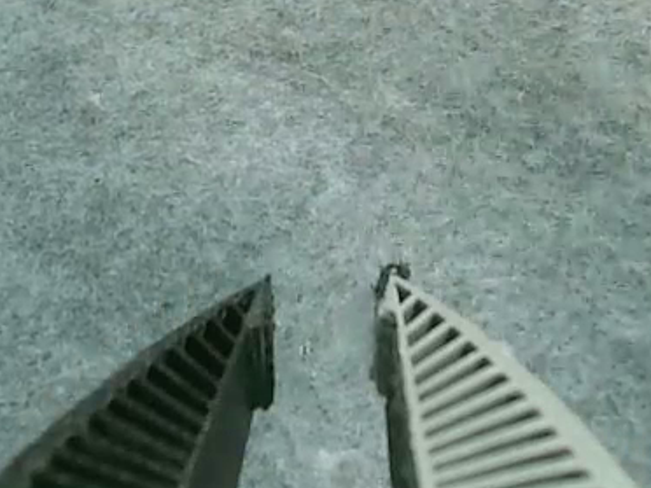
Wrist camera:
- What's the distance to the point at (123,429) from the camera position? Answer in centimeters. Tell me briefly.
- The distance from the camera to the point at (123,429) is 9.8 cm.
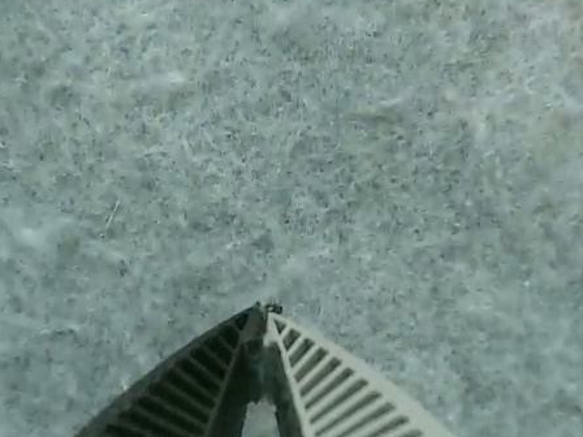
- What's the distance to the point at (197,210) from the camera position? Answer in centimeters. Tell me briefly.
- The distance from the camera to the point at (197,210) is 14.2 cm.
